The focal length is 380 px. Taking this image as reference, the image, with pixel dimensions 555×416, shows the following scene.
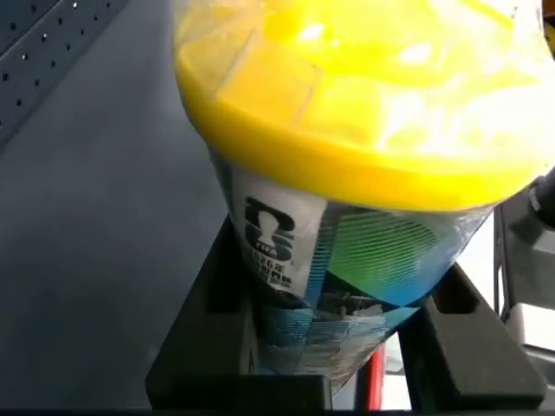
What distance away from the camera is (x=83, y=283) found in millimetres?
243

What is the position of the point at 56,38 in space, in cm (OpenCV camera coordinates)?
(-18.9, -14.5, 33.4)

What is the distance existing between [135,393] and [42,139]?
0.21 m

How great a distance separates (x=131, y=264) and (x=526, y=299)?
1.429 ft

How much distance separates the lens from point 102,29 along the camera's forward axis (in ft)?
1.29

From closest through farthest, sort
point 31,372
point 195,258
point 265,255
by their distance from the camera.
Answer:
point 265,255, point 31,372, point 195,258

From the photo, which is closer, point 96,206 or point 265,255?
point 265,255

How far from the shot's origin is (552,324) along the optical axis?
41.2cm

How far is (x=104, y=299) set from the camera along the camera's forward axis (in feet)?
0.79

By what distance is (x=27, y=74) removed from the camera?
30.9cm

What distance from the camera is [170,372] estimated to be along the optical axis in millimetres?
67

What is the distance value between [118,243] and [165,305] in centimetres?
5.7

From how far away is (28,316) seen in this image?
0.23 metres

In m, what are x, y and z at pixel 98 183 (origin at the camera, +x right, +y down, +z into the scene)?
(-0.132, -0.018, 0.287)

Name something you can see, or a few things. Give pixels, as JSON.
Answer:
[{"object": "can", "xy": [369, 127]}]

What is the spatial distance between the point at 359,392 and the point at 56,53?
361mm

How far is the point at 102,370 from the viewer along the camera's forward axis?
0.22 m
